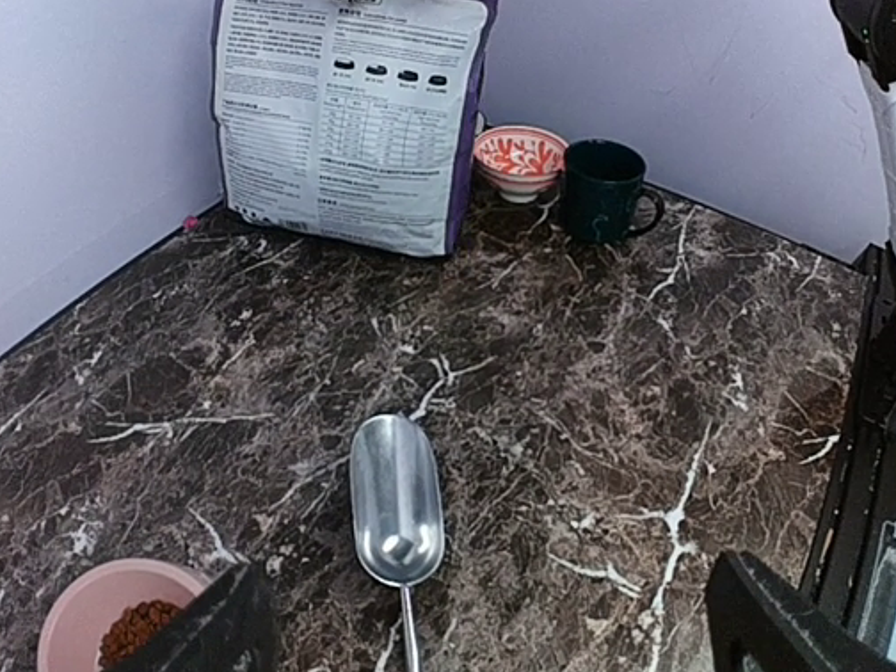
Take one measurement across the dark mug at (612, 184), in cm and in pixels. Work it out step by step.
Real size ~ 11.2 cm
Edges: (612, 143), (612, 242)
Apparent size = 242 - 143 = 99 px
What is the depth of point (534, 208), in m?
0.701
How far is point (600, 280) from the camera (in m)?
0.615
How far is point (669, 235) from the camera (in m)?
0.675
